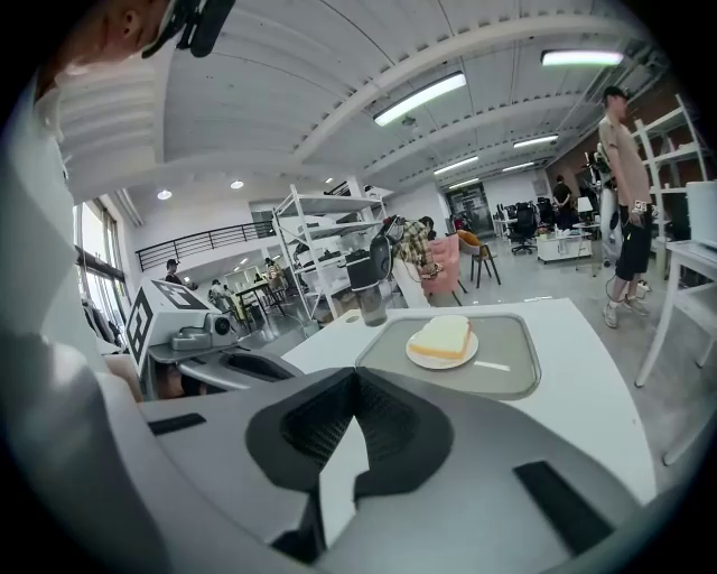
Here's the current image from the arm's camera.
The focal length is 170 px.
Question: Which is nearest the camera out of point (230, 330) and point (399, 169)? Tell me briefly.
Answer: Point (230, 330), it seems.

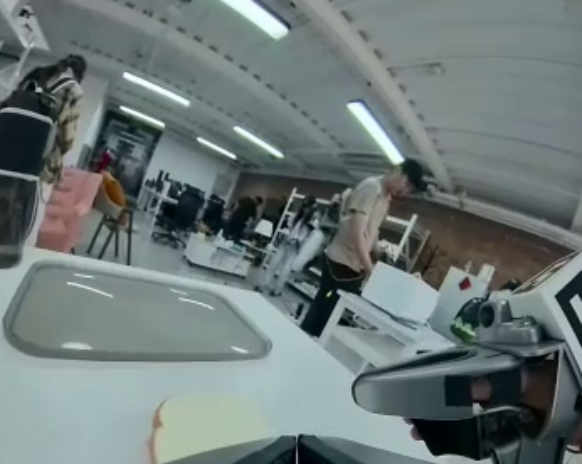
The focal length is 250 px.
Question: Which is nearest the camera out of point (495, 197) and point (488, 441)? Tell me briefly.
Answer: Point (488, 441), it seems.

